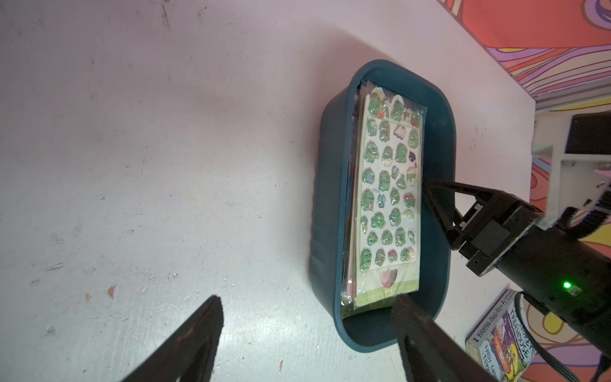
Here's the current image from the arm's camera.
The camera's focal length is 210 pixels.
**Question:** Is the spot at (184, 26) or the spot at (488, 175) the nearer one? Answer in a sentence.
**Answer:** The spot at (184, 26) is nearer the lens.

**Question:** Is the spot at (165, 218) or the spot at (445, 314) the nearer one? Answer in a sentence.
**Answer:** The spot at (165, 218) is nearer the lens.

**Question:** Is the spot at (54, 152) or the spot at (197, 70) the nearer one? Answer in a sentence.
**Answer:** The spot at (54, 152) is nearer the lens.

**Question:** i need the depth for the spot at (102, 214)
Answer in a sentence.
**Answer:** The camera is 14.8 centimeters from the spot at (102, 214).

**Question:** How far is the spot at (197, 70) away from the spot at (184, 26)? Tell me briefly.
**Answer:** approx 3.2 centimeters

